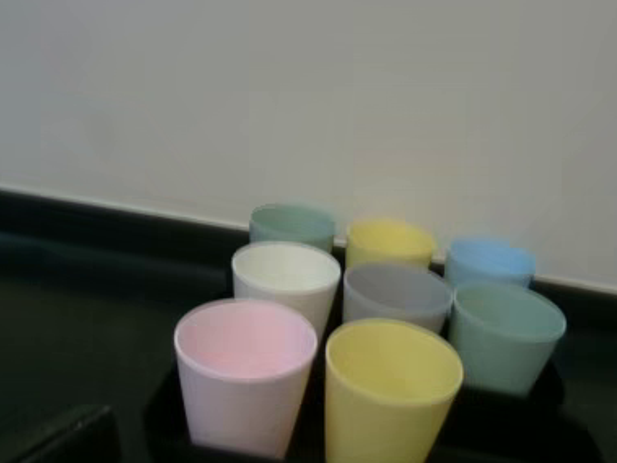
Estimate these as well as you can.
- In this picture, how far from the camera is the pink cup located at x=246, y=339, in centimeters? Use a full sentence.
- From where the picture was taken, the pink cup located at x=246, y=339 is about 32.6 cm away.
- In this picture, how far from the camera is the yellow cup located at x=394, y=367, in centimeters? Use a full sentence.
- From where the picture was taken, the yellow cup located at x=394, y=367 is about 32.7 cm away.
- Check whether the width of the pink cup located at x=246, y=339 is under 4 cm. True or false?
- false
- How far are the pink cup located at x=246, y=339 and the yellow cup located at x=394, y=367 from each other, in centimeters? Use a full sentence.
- The distance separating the pink cup located at x=246, y=339 and the yellow cup located at x=394, y=367 is roughly 9.3 cm.
